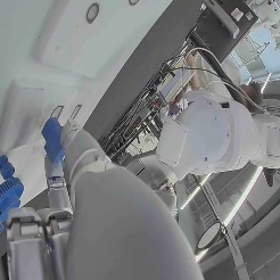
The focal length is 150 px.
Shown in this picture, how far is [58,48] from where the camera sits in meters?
0.09

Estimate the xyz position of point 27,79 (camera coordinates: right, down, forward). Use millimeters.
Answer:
(-74, -39, 88)

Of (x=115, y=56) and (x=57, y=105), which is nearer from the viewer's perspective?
(x=57, y=105)

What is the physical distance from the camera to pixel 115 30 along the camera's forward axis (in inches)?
5.54

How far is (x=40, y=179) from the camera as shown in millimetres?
227

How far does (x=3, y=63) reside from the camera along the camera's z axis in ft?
0.21

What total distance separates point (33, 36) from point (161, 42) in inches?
11.61

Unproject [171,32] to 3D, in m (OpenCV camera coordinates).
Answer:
(0.077, -0.191, 0.330)

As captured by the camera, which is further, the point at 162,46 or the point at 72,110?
the point at 162,46

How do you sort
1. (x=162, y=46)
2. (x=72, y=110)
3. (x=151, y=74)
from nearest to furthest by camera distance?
(x=72, y=110) → (x=162, y=46) → (x=151, y=74)

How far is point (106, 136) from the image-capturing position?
0.55 m

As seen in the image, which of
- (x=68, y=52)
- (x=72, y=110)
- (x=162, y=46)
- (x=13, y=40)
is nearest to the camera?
(x=13, y=40)

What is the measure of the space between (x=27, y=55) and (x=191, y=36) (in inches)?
21.90

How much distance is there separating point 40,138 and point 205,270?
3888mm

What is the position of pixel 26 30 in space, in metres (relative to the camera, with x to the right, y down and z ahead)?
(-0.058, -0.055, 0.067)

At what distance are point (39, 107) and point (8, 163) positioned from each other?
0.05 metres

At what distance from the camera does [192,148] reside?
0.22 metres

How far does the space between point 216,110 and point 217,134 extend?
0.03 metres

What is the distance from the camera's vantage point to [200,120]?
0.22 m

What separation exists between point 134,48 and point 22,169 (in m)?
0.21

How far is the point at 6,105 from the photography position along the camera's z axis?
0.08 metres

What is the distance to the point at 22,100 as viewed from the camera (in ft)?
0.28

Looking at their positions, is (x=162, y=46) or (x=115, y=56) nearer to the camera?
(x=115, y=56)
